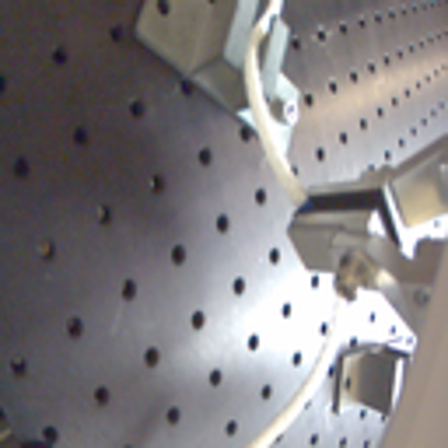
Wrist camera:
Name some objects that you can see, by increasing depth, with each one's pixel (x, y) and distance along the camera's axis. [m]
metal bracket: [204, 40], 0.147 m
metal bracket: [369, 376], 0.227 m

